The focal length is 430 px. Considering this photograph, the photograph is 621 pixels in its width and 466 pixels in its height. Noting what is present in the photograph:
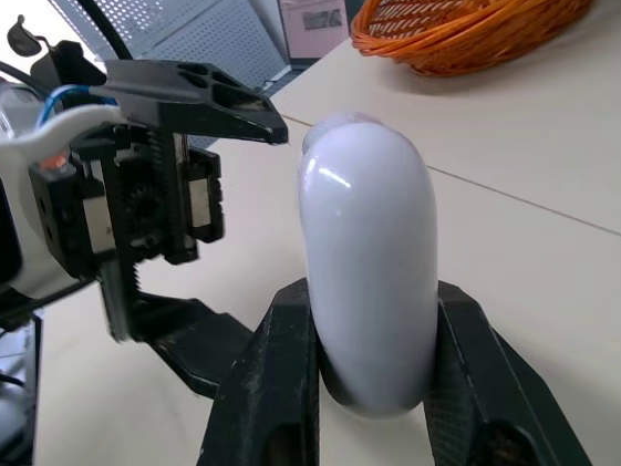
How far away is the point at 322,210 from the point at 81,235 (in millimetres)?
114

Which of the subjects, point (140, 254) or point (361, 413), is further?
point (140, 254)

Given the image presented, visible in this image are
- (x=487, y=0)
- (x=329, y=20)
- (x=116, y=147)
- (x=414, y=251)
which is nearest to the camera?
(x=414, y=251)

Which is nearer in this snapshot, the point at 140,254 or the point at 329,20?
the point at 140,254

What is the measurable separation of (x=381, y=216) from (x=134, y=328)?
0.136 meters

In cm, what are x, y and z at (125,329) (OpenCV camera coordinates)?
(-7.2, 3.7, 16.9)

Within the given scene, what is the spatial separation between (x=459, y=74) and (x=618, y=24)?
0.146 metres

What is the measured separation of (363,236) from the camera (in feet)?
0.209

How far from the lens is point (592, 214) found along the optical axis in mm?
260

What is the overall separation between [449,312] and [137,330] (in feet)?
0.435

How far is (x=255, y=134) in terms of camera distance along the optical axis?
105 mm

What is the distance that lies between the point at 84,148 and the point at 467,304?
126 mm

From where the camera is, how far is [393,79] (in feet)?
1.770

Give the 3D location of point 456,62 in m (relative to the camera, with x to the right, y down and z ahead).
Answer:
(0.149, -0.174, 0.437)

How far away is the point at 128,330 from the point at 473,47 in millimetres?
398

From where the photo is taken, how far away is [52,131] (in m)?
0.149

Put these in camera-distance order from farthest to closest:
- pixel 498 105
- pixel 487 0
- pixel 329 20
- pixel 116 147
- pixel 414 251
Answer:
pixel 329 20
pixel 487 0
pixel 498 105
pixel 116 147
pixel 414 251

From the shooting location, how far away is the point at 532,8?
1.223 feet

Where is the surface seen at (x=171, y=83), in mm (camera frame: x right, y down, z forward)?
(-41, -44, 129)

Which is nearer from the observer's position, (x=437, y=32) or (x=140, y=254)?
(x=140, y=254)

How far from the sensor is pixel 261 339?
0.231 feet

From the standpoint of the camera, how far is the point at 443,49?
16.36 inches

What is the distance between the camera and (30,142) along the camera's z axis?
0.146 metres
